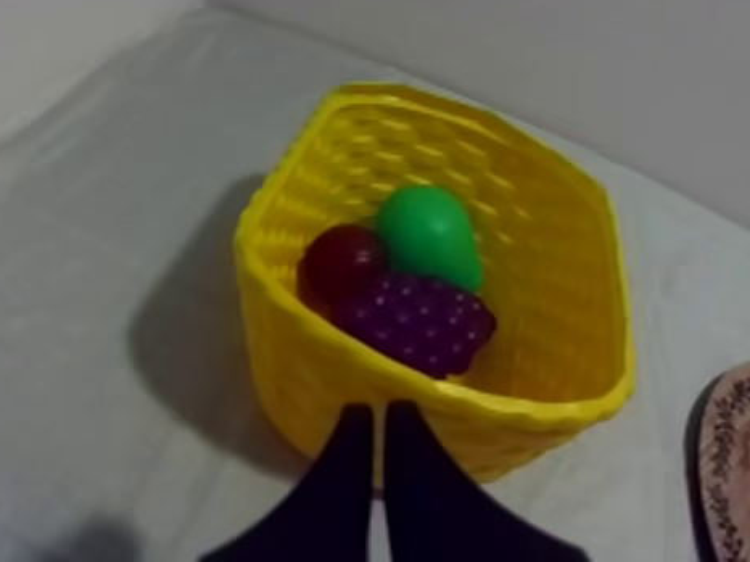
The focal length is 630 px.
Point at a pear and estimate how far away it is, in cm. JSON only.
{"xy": [430, 234], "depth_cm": 35.2}
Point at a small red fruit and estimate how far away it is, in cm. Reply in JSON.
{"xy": [340, 260], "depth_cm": 33.7}
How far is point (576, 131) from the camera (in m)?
0.61
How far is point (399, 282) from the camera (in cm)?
32.0
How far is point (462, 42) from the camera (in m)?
0.59
